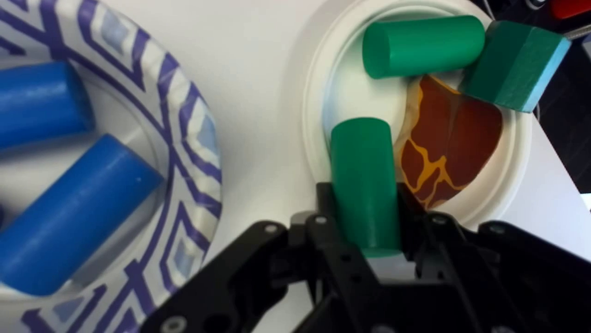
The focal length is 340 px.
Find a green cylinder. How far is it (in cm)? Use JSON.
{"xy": [421, 46], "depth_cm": 17.4}
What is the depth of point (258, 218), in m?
0.177
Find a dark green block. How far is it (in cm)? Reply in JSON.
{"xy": [509, 74], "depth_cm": 17.6}
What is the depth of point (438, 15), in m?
0.198
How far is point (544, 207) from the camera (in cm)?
23.8
